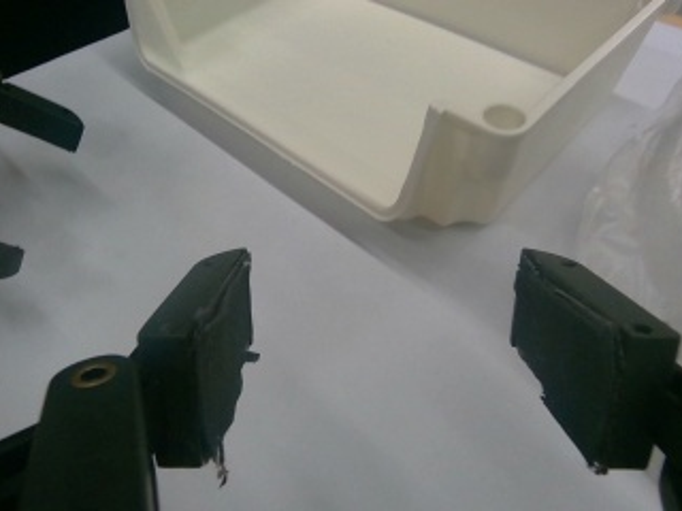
Which of the two, the spot at pixel 384,284 or the spot at pixel 414,113, is further from the camera? Answer: Looks like the spot at pixel 414,113.
Which of the two, the spot at pixel 131,118 or the spot at pixel 150,241, is further from the camera? Answer: Looks like the spot at pixel 131,118.
Would you say the spot at pixel 461,211 sits under 400 mm away from the camera? (yes/no) Answer: Yes.
Kindly provide the distance between the spot at pixel 461,211 and the spot at pixel 414,113. A rough figure will do. Answer: I'd say 103 mm.
Camera-to-spot at pixel 425,175 range? A rough figure will do. Answer: Depth: 203 mm.
Check whether the distance from the camera to the spot at pixel 288,388 exceeds 90 mm. (yes/no) Answer: Yes.
